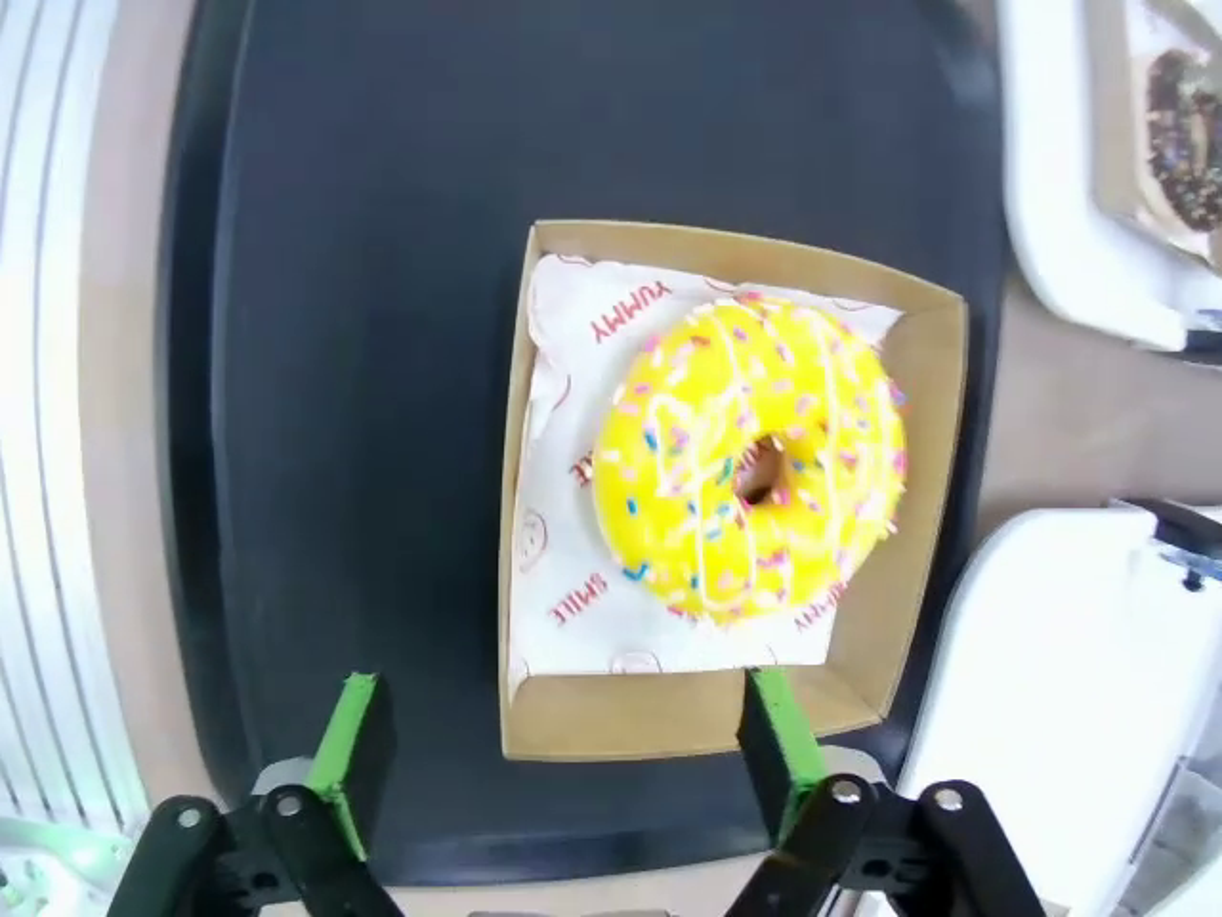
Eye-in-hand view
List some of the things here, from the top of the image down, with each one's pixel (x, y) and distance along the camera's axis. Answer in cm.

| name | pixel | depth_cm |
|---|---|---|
| cardboard box | [1127, 37] | 19.2 |
| black tray | [356, 188] | 17.0 |
| yellow frosted donut | [730, 377] | 16.7 |
| cardboard box | [613, 717] | 20.1 |

